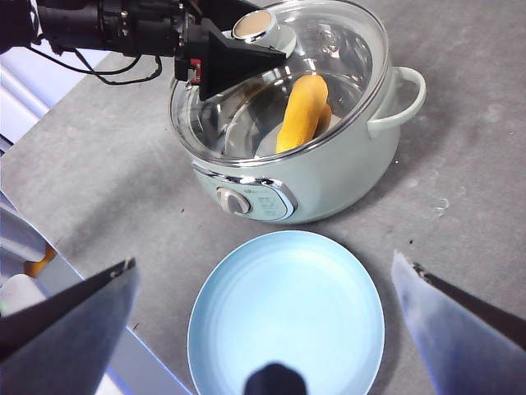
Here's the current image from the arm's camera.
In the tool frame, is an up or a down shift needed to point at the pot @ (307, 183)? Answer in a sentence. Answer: Move down.
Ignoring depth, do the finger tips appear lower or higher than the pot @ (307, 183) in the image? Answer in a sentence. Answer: The finger tips are lower in the image.
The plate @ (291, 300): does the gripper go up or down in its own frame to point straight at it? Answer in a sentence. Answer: Move the gripper down.
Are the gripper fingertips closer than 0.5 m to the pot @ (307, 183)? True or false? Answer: true
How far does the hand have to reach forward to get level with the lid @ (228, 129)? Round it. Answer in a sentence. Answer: That'd be 0.36 m.
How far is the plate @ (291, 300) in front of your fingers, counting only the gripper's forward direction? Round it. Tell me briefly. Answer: The plate @ (291, 300): 0.21 m.
